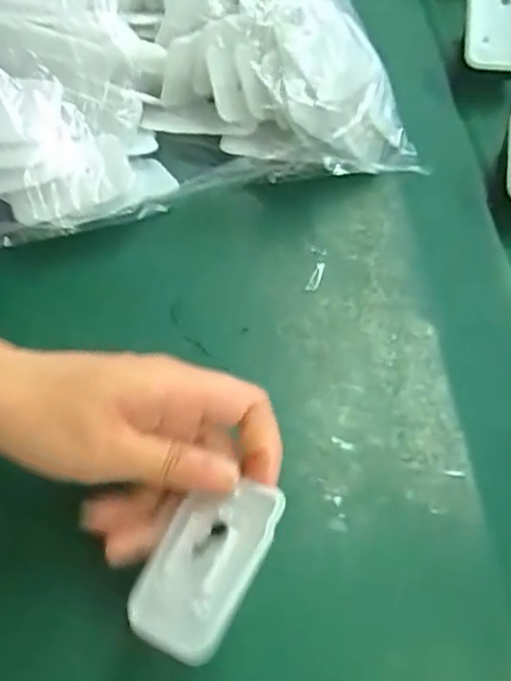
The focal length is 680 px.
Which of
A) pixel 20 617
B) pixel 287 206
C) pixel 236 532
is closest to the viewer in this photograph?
pixel 236 532

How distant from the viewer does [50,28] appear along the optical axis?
0.372 m

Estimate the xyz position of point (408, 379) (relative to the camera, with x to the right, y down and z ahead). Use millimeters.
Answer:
(75, 21, 353)

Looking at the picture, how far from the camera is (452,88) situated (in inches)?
18.90

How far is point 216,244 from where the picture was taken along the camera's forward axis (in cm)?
40.3

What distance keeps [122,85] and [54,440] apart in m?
0.224

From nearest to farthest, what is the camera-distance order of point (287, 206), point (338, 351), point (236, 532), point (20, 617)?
point (236, 532), point (20, 617), point (338, 351), point (287, 206)

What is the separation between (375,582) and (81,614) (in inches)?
5.58

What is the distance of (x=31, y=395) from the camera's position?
9.30 inches

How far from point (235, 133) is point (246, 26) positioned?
0.058 m

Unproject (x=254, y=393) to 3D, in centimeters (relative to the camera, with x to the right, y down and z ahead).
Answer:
(-0.1, 2.1, 26.0)

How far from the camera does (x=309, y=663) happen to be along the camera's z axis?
0.314 meters

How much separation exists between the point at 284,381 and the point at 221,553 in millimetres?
122

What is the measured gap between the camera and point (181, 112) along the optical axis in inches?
16.31

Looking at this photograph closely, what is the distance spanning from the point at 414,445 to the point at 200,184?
181 mm

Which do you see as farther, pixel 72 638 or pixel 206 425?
pixel 72 638

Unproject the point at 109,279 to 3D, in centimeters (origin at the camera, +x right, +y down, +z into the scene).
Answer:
(-8.1, -3.3, 37.4)

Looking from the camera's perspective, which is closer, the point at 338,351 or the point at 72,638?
the point at 72,638

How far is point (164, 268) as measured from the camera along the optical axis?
1.260ft

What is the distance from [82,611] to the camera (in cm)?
31.5

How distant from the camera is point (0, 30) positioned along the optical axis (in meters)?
0.360

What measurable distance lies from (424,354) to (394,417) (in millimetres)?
39
